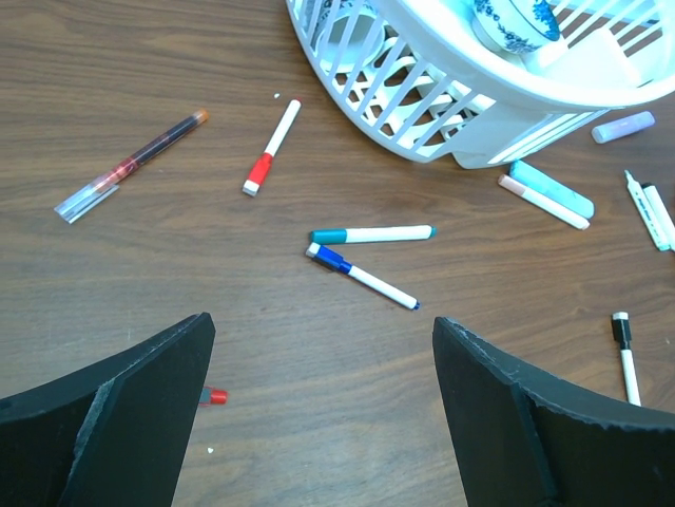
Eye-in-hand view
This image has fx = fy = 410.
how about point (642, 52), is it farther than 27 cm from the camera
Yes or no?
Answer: yes
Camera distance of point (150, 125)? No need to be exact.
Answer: 34 cm
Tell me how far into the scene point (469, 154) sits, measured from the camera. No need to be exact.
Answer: 41 cm
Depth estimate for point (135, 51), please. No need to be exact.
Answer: 36 cm
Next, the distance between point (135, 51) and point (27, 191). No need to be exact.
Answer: 15 cm
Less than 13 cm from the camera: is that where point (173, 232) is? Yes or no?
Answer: no
